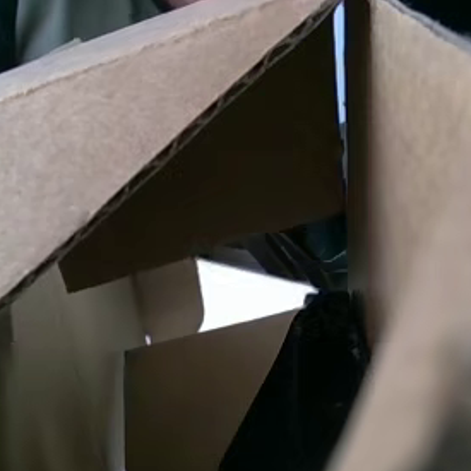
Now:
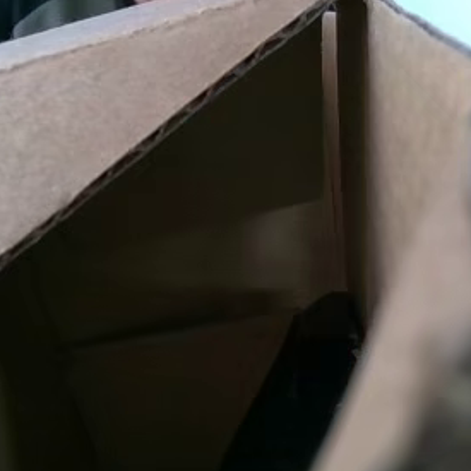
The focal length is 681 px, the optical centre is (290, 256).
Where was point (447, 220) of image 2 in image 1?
moved
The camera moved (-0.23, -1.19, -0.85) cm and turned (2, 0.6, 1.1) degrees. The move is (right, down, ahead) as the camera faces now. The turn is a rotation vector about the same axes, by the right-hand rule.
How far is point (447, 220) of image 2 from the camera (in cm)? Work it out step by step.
Same point in image 1: it moved, so can't triangulate
Depth: about 8.0 cm
